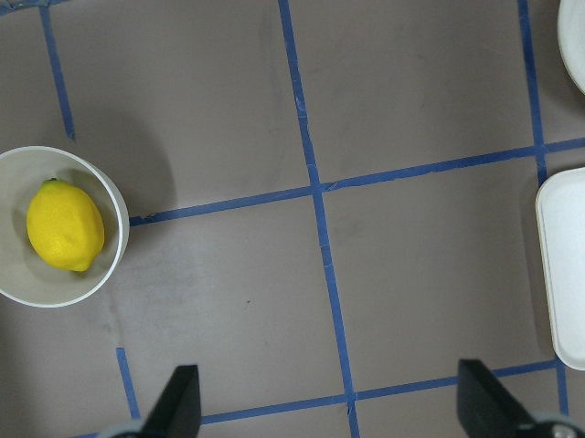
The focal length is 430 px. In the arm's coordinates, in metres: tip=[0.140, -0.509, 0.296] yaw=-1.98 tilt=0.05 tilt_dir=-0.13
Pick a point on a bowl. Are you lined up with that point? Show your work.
Bowl: pixel (122, 233)
Where the gripper would land: (310, 255)
Offset right in the picture ~ -0.174 m
Offset up in the picture ~ 0.035 m
Picture right, in the arm's axes = (cos(yaw), sin(yaw)) = (cos(-1.98), sin(-1.98)) = (-0.398, -0.917)
Picture up, in the arm's axes = (-sin(yaw), cos(yaw)) = (0.917, -0.398)
Move = offset right * picture right + offset up * picture up = -0.174 * (-0.398, -0.917) + 0.035 * (0.917, -0.398) = (0.101, 0.146) m
Target = tip + move = (0.140, -0.509) + (0.101, 0.146) = (0.241, -0.363) m
Length of the move = sqrt(0.101**2 + 0.146**2) = 0.178 m
Lined up (within 0.02 m)? 0.178 >= 0.02, so no
